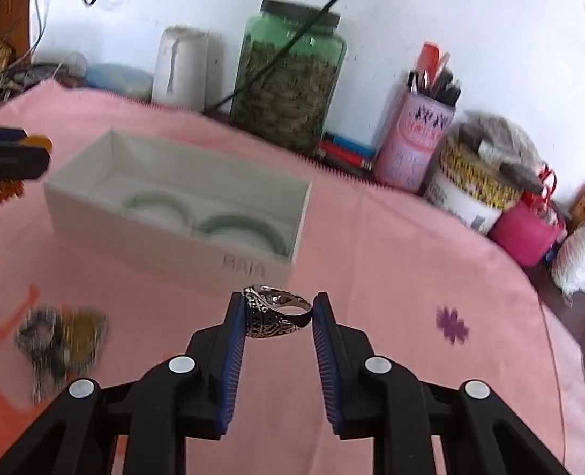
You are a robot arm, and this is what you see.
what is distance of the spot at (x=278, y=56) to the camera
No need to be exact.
Roughly 28cm

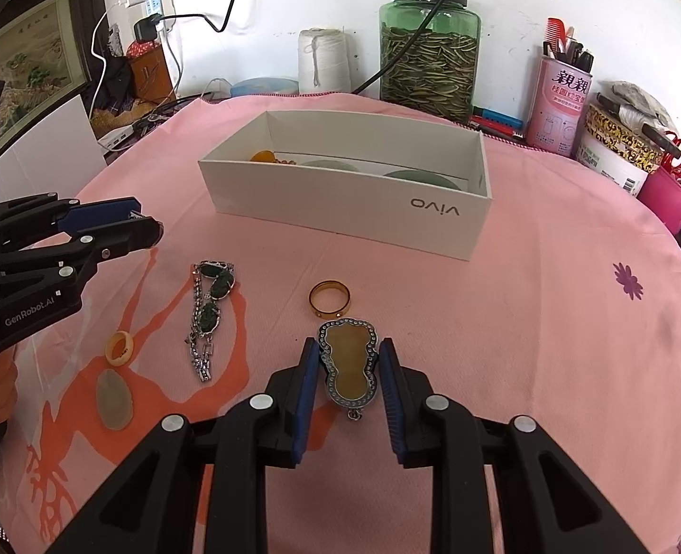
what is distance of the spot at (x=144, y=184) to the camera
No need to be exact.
Roughly 26cm

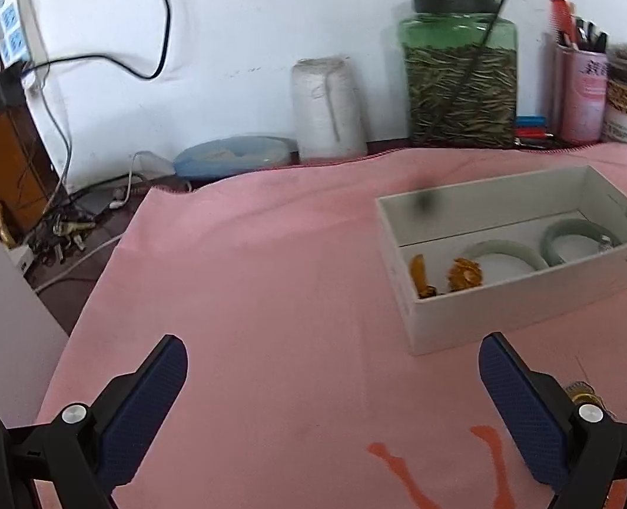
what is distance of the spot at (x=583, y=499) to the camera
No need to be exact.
Roughly 4cm

